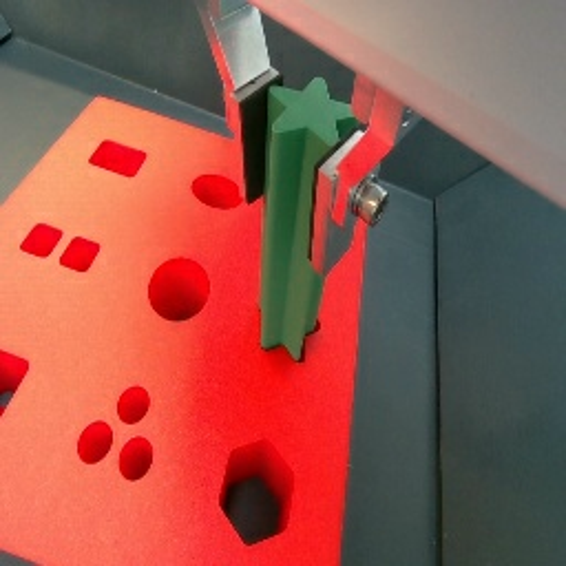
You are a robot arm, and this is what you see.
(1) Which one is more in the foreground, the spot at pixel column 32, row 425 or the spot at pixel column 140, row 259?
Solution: The spot at pixel column 32, row 425
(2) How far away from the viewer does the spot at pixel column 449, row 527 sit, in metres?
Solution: 0.198 meters
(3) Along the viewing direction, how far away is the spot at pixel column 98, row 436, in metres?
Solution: 0.169 meters
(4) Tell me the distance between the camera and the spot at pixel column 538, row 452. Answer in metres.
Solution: 0.188 meters
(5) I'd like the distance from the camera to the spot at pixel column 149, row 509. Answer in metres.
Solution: 0.148 meters
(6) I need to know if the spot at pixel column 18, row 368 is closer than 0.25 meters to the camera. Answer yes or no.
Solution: Yes
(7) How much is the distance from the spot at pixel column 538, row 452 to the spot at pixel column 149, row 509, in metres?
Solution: 0.203 meters
